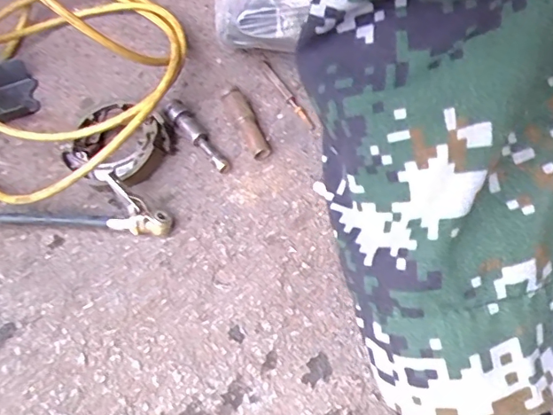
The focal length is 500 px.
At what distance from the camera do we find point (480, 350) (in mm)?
192

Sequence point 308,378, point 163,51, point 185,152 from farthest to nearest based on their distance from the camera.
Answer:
point 163,51
point 185,152
point 308,378

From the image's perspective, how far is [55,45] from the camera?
559 mm

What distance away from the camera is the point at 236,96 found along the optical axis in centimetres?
48.2

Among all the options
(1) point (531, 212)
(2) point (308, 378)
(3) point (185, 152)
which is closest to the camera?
(1) point (531, 212)

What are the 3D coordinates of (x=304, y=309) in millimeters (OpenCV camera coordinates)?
(23, 83, 412)

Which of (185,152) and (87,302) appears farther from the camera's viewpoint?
(185,152)

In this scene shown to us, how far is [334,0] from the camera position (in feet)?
0.635

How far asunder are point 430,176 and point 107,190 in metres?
0.356

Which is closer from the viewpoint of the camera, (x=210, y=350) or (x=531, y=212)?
(x=531, y=212)

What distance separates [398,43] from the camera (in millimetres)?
197

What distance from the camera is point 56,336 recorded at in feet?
1.392

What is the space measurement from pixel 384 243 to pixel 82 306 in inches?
12.55

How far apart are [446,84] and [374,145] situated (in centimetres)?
3.5

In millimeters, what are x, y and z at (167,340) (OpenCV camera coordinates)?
(-90, 109, 413)

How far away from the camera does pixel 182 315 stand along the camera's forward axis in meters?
0.421

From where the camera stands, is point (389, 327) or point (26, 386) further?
point (26, 386)

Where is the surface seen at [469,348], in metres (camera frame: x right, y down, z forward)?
(0.073, 0.054, 0.191)

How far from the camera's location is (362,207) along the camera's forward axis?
219 mm

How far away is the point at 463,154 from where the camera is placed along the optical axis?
17.9 centimetres

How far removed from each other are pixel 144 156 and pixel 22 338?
0.187m

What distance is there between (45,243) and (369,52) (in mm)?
374
